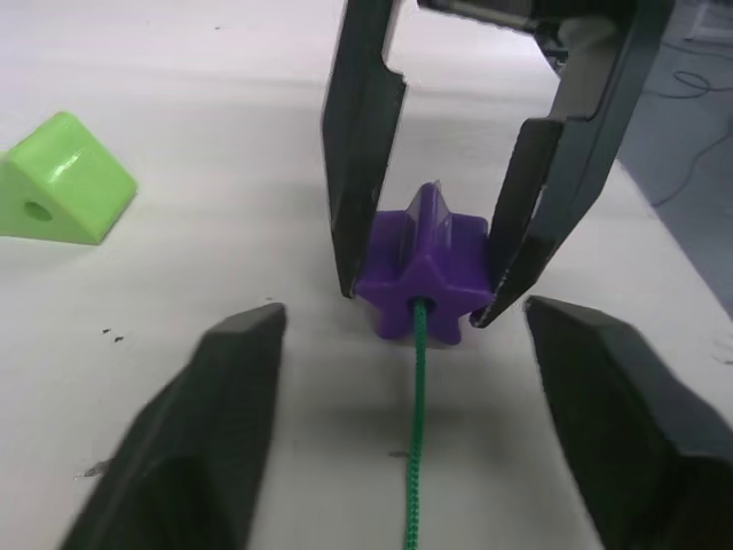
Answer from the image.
Query: Guess how far the lime green wedge block located at [62, 182] is from the lens.
A) 13.0 cm
B) 24.4 cm
Result: A)
Query: Measure the straight-line distance from the lime green wedge block located at [62, 182] to point [206, 261].
A) 4.6 cm
B) 2.7 cm
Result: A)
Query: How far is point [61, 392] away from point [347, 235]?
A) 4.1 cm
B) 7.7 cm
C) 14.4 cm
D) 2.2 cm
Result: B)
